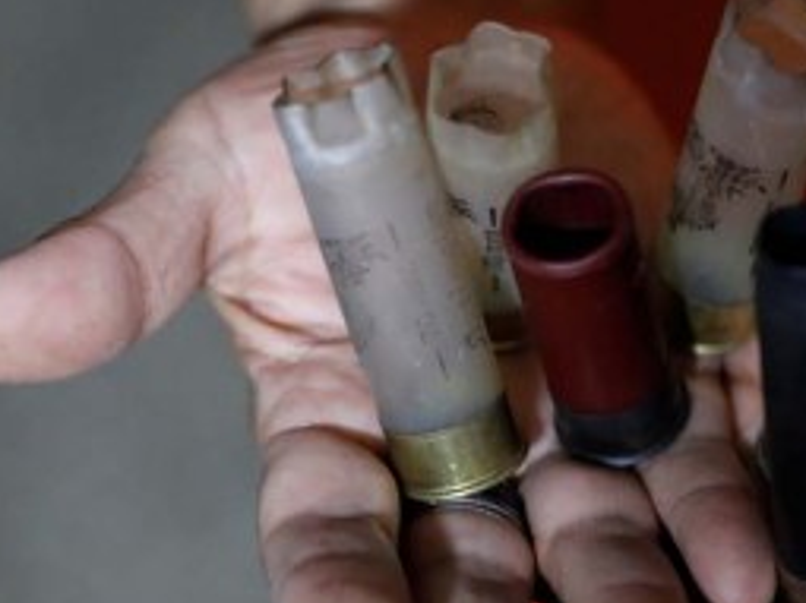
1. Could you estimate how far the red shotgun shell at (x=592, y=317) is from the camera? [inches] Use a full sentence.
The red shotgun shell at (x=592, y=317) sits 16.4 in from the camera.
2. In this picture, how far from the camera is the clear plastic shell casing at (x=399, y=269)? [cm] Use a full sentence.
The camera is separated from the clear plastic shell casing at (x=399, y=269) by 42.3 cm.
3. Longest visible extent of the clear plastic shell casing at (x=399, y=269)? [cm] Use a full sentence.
Judging from the image, the clear plastic shell casing at (x=399, y=269) is about 6.9 cm long.
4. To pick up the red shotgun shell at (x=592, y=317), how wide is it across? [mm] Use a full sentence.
Width-wise, the red shotgun shell at (x=592, y=317) comes in at 19 mm.
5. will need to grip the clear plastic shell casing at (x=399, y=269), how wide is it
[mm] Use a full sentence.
The breadth of the clear plastic shell casing at (x=399, y=269) is about 19 mm.
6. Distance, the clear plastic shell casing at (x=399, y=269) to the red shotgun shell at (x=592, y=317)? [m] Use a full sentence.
The real-world distance between the clear plastic shell casing at (x=399, y=269) and the red shotgun shell at (x=592, y=317) is approximately 0.030 m.
